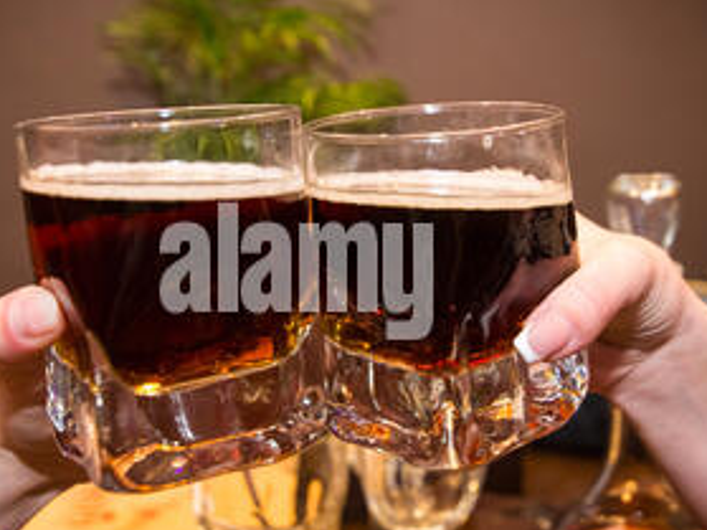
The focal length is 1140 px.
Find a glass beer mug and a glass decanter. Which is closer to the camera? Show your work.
Glass beer mug: pixel (173, 287), depth ≈ 35.7 cm
Glass decanter: pixel (632, 518), depth ≈ 54.2 cm
Depths: 35.7 < 54.2
Closer: glass beer mug
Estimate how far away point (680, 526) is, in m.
0.537
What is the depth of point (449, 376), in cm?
38.0
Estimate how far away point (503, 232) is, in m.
0.365
